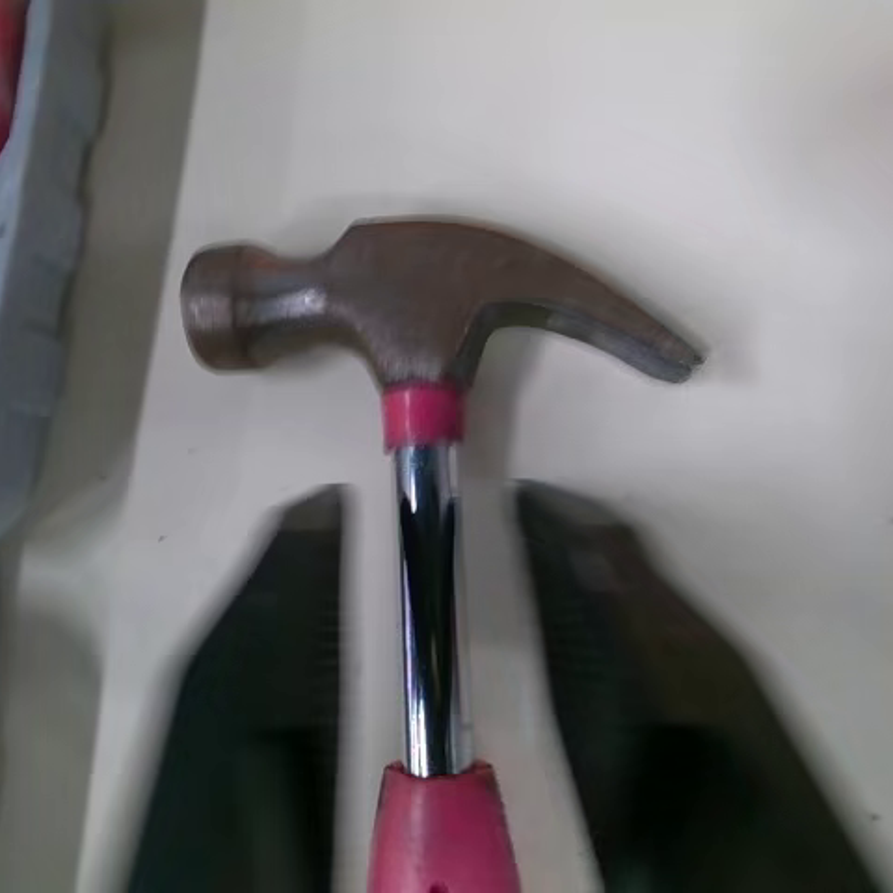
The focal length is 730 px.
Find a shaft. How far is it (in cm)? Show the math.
Pixel: (426, 469)
Edge pixels: (427, 445), (439, 774)
Apparent size = √((439 - 427)² + (774 - 445)²) = 329 px
Actual size ≈ 4.2 cm
Distance = focal length × actual size / apparent size = 730 × 4.2 / 329 = 9.3 cm
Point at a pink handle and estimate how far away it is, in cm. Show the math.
Pixel: (443, 841)
Edge pixels: (376, 827), (505, 827)
Apparent size = 505 - 376 = 129 px
Actual size ≈ 1.6 cm
Distance = focal length × actual size / apparent size = 730 × 1.6 / 129 = 9.1 cm
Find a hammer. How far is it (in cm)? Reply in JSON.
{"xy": [410, 293], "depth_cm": 9.7}
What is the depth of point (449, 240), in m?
0.097
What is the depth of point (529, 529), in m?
0.092
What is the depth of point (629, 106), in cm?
10.7
